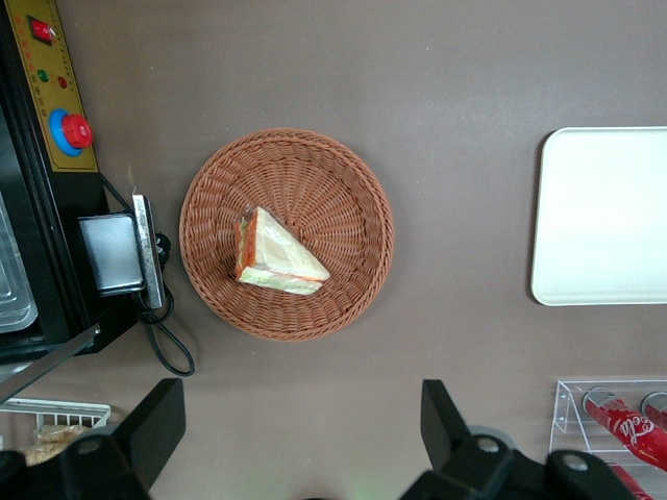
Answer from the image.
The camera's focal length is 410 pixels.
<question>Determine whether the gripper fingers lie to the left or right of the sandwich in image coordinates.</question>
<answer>Right.</answer>
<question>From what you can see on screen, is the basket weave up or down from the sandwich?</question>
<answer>Up.</answer>
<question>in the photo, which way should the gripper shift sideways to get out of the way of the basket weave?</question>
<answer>Right.</answer>
